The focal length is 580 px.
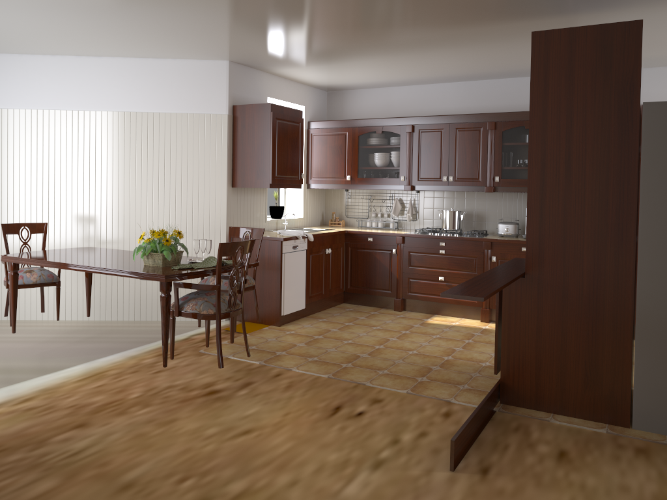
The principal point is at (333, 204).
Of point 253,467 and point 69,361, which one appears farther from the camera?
point 69,361

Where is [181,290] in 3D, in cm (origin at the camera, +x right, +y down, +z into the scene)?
(-143, 81, 541)

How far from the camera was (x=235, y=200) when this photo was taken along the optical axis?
5533 mm

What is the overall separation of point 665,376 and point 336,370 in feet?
6.56

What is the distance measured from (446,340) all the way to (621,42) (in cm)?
275

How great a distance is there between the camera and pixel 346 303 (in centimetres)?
632

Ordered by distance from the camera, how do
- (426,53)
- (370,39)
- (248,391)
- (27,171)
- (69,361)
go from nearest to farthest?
(248,391) → (69,361) → (370,39) → (426,53) → (27,171)

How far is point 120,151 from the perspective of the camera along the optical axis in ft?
17.5

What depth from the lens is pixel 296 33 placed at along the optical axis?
440 cm

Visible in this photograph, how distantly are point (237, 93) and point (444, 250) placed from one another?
8.37 ft

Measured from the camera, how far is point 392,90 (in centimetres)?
662

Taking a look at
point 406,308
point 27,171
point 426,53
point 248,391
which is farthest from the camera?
point 406,308

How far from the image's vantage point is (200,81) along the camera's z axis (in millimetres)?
5381

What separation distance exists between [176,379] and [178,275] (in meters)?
0.86

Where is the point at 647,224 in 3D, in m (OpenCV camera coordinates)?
(1.66, 0.11, 3.05)

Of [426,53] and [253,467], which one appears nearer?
[253,467]

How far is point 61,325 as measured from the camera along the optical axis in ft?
17.0

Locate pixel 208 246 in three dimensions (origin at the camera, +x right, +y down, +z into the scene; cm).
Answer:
(-84, 28, 385)

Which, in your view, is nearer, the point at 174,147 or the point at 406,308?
the point at 174,147

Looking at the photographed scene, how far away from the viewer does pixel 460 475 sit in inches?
101

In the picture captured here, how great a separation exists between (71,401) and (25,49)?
3.28 meters

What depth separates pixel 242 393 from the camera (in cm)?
355

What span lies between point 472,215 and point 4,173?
4623mm
